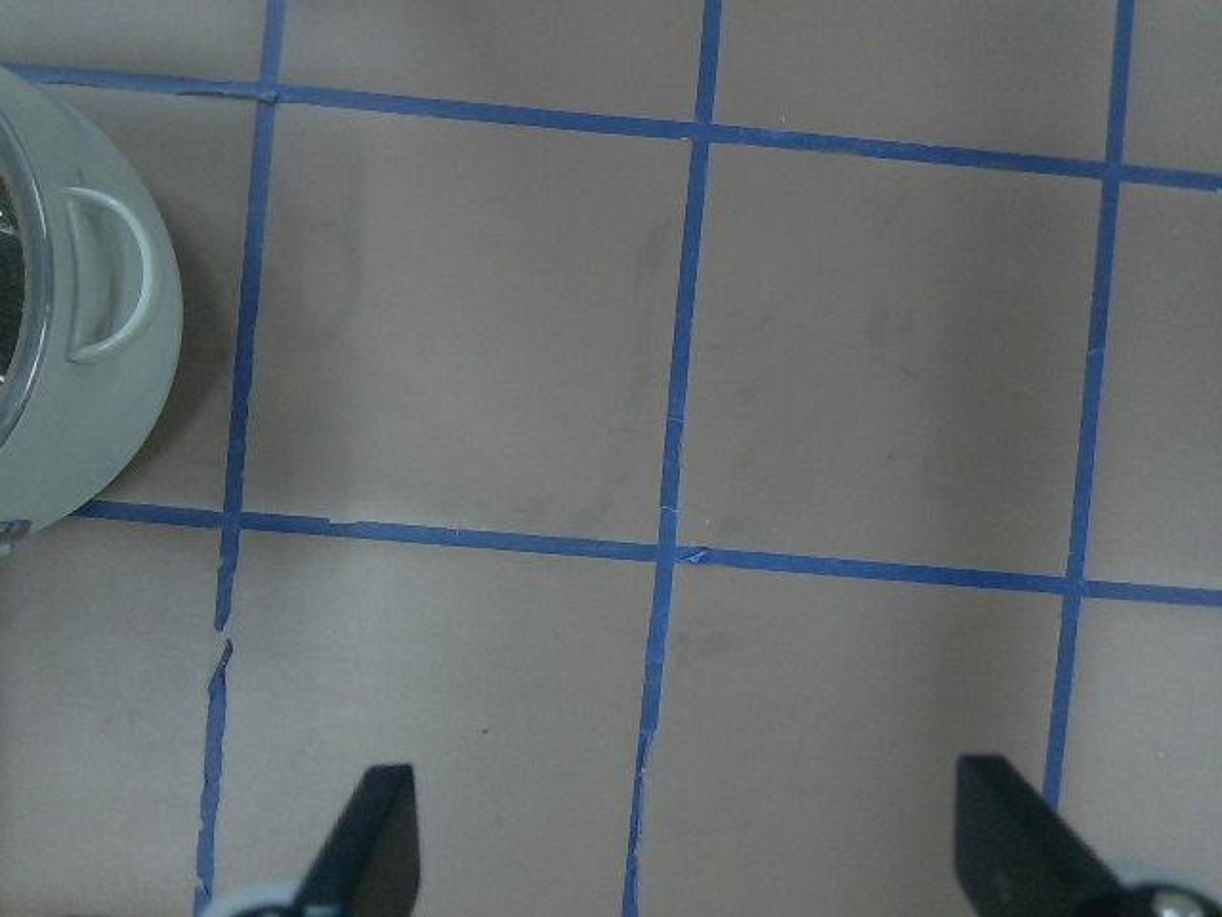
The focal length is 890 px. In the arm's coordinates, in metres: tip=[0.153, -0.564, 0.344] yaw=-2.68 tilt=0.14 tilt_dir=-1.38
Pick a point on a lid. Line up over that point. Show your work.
Lid: pixel (23, 218)
Spot straight below the gripper: (620, 582)
Error right in the image ≈ -0.247 m
Error up in the image ≈ 0.170 m
Image right, in the arm's axes = (cos(yaw), sin(yaw)) = (cos(-2.68), sin(-2.68)) = (-0.895, -0.445)
Image up, in the arm's axes = (-sin(yaw), cos(yaw)) = (0.445, -0.895)
Move = error right × image right + error up × image up = -0.247 × (-0.895, -0.445) + 0.170 × (0.445, -0.895) = (0.297, -0.042) m
Goal = tip + move = (0.153, -0.564) + (0.297, -0.042) = (0.450, -0.606) m
Length of the move = √(0.297² + (-0.042)²) = 0.300 m
Lined up before the move (within 0.02 m)? 0.300 ≥ 0.02, so no
